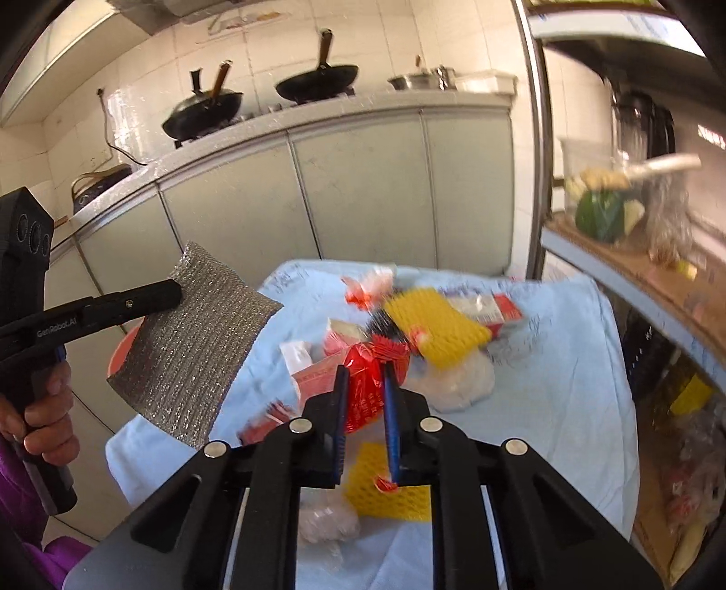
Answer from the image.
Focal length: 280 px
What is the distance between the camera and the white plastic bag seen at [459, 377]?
199 mm.
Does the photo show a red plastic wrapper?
Yep.
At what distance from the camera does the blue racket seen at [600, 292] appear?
Can't see any blue racket.
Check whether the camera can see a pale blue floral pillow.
Nope.
